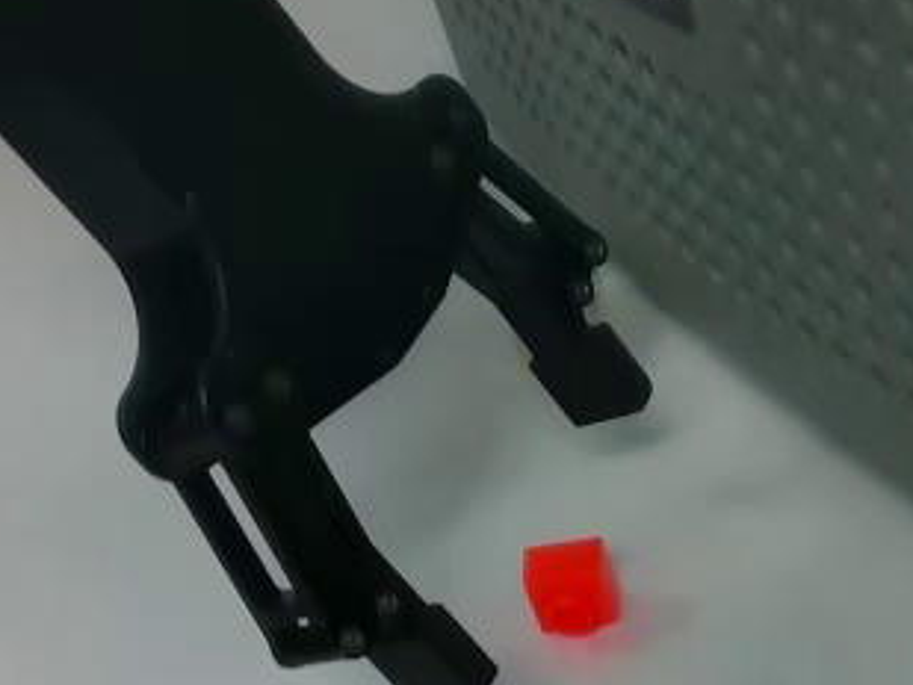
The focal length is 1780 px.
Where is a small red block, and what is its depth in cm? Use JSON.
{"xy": [574, 583], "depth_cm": 34.3}
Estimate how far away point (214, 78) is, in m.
0.27
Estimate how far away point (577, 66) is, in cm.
37.0
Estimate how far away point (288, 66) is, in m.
0.27
